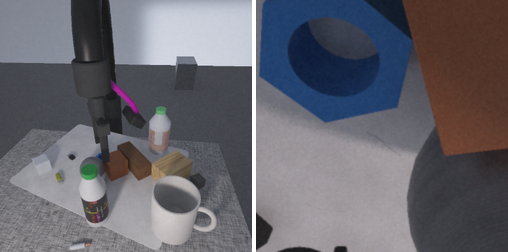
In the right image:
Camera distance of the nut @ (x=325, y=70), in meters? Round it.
0.17 m
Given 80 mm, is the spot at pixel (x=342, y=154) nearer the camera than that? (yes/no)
no
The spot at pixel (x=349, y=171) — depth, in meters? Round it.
0.21 m
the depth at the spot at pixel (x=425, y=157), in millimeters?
151 mm
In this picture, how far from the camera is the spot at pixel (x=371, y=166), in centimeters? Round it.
21 cm
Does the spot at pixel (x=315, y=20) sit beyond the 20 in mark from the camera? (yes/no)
no
